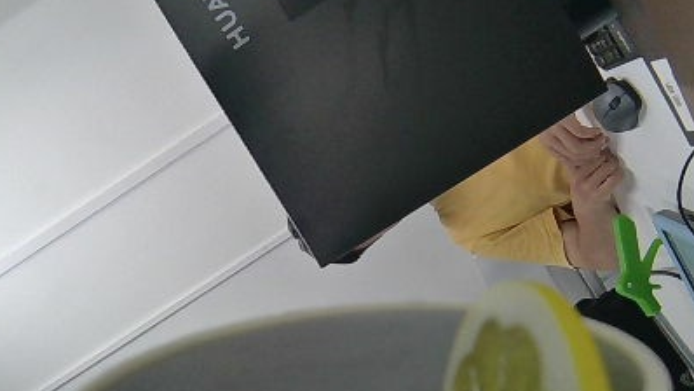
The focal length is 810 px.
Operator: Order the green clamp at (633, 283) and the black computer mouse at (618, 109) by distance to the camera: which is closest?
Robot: The black computer mouse.
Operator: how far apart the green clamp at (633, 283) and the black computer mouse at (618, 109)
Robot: 31.5 cm.
